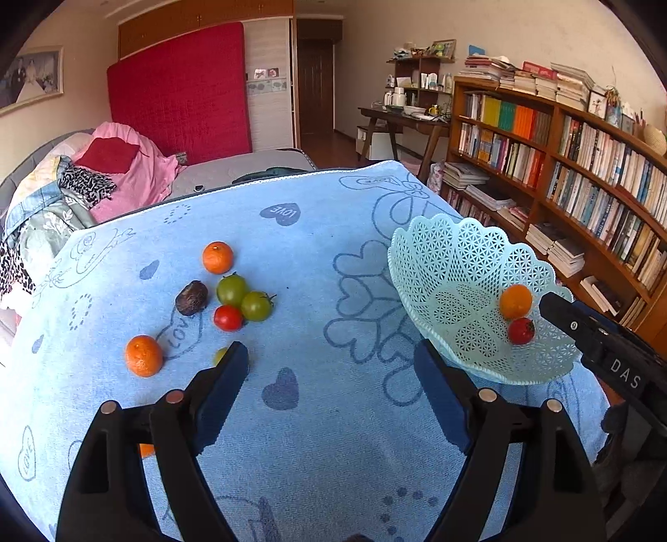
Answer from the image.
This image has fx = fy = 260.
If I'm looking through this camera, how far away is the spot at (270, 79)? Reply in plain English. 249.9 centimetres from the camera.
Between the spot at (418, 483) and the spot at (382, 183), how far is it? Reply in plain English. Roughly 45.4 centimetres in a straight line.
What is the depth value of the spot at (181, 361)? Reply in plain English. Roughly 20.3 centimetres.
